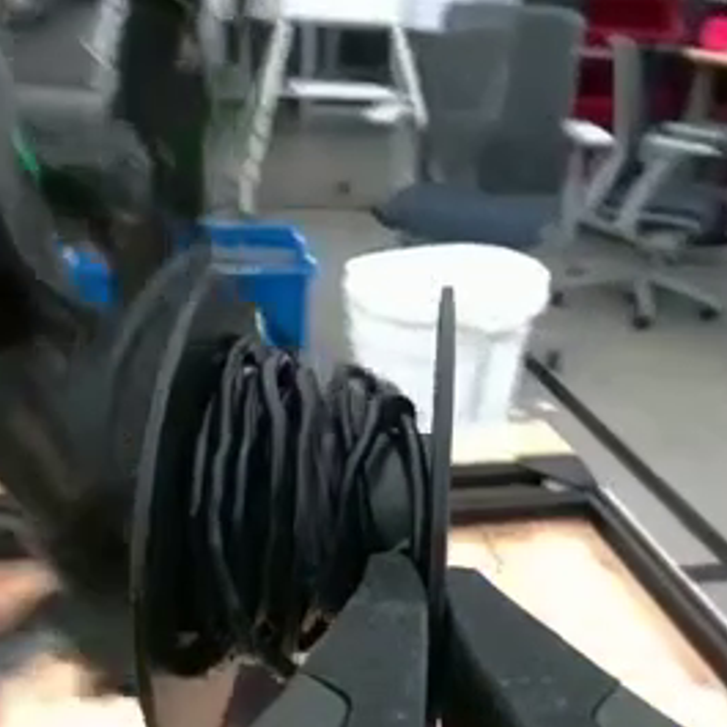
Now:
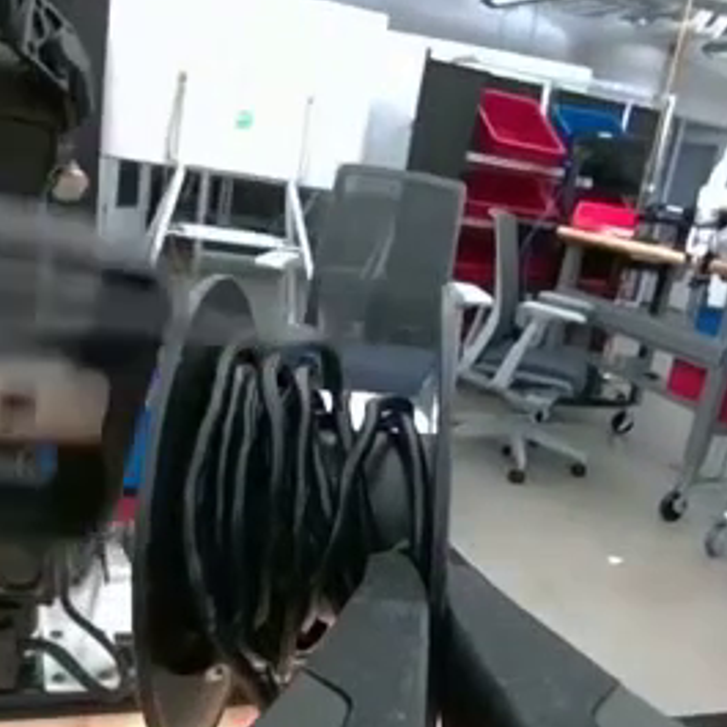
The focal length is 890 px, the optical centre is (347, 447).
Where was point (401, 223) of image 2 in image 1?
[515, 61]
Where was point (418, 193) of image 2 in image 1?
[531, 27]
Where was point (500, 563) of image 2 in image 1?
[622, 412]
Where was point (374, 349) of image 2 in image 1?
[489, 198]
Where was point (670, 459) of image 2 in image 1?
out of view
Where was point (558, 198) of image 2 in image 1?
[687, 17]
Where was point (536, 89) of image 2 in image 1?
out of view
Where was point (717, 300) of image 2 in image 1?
out of view
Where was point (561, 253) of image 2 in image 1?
[689, 79]
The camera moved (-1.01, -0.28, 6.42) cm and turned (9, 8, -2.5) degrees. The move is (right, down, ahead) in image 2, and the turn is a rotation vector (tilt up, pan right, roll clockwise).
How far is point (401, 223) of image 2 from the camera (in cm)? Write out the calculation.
Match in image 1: (515, 61)
Lens distortion: small
Without the rotation = (515, 61) rotated by (-9, -8, 2.5) degrees = (396, 227)
Shift in x = 396 - 401 = -5 px, too small to triangulate
Estimated depth ≈ 298.3 cm
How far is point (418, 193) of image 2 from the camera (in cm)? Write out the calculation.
Match in image 1: (531, 27)
Lens distortion: small
Without the rotation = (531, 27) rotated by (-9, -8, 2.5) degrees = (411, 199)
Shift in x = 411 - 418 = -7 px, too small to triangulate
Estimated depth ≈ 295.2 cm
